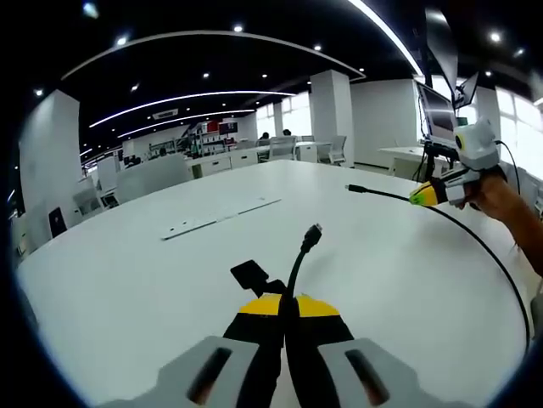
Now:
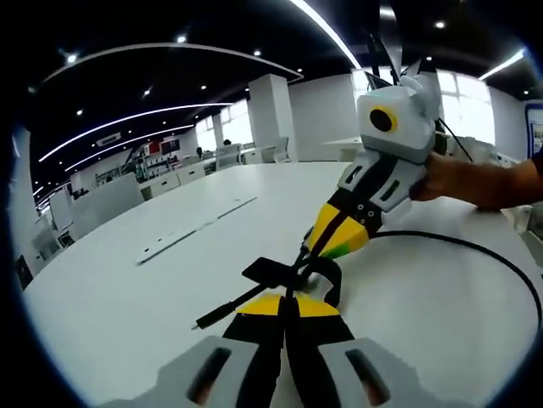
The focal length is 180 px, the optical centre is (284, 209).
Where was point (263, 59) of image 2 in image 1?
[325, 54]
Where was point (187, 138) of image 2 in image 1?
[246, 122]
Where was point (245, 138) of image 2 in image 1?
[304, 130]
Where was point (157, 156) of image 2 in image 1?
[214, 135]
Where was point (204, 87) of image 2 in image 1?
[265, 75]
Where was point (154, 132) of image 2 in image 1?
[213, 112]
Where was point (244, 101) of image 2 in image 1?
[306, 94]
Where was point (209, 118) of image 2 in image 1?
[270, 106]
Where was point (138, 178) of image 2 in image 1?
[192, 153]
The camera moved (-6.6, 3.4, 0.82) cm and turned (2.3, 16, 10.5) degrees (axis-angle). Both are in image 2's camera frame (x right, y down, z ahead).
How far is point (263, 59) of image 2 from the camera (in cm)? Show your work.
Match in image 1: (325, 54)
Lens distortion: too large to triangulate
Depth ~ 264.7 cm
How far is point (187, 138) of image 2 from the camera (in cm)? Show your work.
Match in image 1: (246, 122)
Lens distortion: too large to triangulate
Depth ~ 550.2 cm
